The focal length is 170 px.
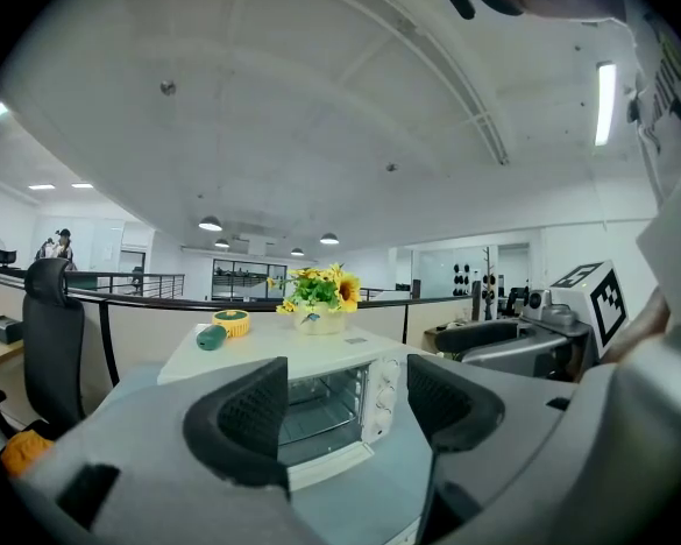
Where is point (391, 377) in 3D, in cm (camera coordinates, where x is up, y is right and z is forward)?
(-21.9, 10.5, 32.4)

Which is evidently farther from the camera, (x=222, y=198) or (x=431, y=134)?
(x=222, y=198)

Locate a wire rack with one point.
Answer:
(318, 417)

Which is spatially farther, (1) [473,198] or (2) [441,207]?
(2) [441,207]

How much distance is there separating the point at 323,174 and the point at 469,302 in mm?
3634

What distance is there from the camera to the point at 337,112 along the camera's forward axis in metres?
2.030

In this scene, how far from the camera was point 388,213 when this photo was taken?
13.784 feet

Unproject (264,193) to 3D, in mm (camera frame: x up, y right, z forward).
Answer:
(2007, -1947, 4088)

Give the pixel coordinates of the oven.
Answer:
(327,377)

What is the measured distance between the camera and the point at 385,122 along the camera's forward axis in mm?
2135

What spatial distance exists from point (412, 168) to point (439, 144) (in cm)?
75.6

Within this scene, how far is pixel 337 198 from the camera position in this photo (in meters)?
4.320

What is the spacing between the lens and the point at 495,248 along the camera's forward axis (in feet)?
11.923

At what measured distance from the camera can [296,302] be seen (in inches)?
14.39

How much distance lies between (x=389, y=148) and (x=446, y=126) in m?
1.031

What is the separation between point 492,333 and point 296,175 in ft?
13.652

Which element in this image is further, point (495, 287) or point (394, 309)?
point (495, 287)

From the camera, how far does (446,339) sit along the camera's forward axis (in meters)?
0.175

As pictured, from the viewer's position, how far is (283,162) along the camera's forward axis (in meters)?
3.109
